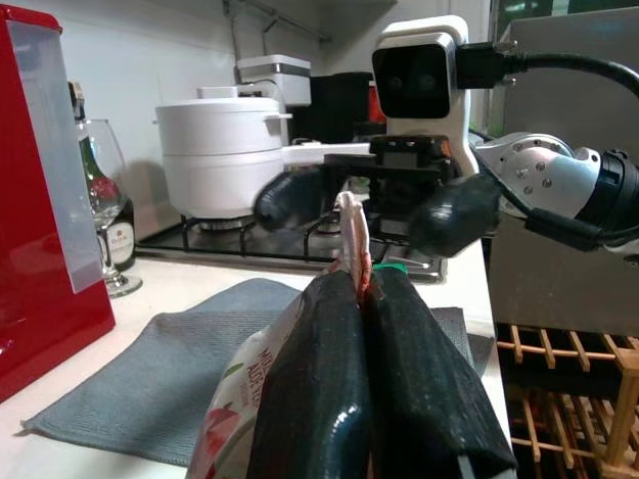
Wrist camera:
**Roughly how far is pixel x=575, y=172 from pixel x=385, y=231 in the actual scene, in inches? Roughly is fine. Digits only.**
5

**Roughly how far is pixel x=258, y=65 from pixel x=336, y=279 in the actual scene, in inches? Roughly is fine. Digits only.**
40

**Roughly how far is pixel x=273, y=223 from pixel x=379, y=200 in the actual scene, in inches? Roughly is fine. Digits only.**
3

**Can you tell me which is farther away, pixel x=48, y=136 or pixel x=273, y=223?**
pixel x=48, y=136

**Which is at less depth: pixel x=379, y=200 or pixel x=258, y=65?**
pixel x=379, y=200

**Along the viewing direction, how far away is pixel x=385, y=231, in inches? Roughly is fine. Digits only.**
9

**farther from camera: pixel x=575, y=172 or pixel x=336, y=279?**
pixel x=575, y=172

